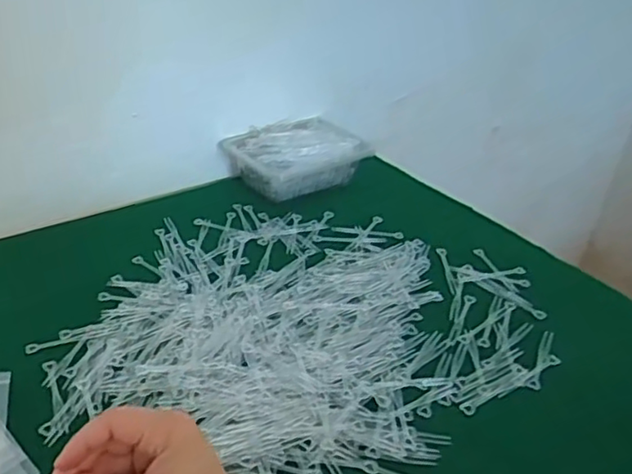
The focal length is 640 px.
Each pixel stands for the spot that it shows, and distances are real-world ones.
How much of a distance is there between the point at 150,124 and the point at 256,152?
0.457 ft

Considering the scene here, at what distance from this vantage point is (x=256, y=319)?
2.056 feet

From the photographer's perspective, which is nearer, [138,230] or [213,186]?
[138,230]

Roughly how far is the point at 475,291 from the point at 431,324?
81 millimetres

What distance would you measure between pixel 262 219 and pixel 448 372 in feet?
0.989

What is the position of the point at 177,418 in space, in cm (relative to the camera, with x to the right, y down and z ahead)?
(-8.0, 10.5, 36.8)

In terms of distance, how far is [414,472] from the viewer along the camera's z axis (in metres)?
0.508

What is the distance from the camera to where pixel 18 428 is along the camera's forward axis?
0.495 meters

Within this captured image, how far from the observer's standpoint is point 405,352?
24.28 inches

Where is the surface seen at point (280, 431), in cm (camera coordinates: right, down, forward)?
(-2.9, 15.5, 51.9)

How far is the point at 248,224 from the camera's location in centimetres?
78.0

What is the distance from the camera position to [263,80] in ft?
2.841

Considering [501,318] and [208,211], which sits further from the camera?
[208,211]

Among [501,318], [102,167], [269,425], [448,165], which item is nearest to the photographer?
[269,425]

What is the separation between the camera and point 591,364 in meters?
0.783

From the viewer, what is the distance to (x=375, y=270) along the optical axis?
718 millimetres

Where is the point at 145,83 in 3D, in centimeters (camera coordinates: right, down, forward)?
(-21.2, -19.2, 78.3)

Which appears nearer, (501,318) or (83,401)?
(83,401)

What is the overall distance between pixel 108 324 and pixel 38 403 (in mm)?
107

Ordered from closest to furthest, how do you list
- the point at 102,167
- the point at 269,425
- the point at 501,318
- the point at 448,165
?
the point at 269,425
the point at 501,318
the point at 102,167
the point at 448,165

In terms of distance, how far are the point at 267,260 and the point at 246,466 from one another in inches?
10.84

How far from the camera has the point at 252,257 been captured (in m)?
0.722

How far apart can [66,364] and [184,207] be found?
288 mm
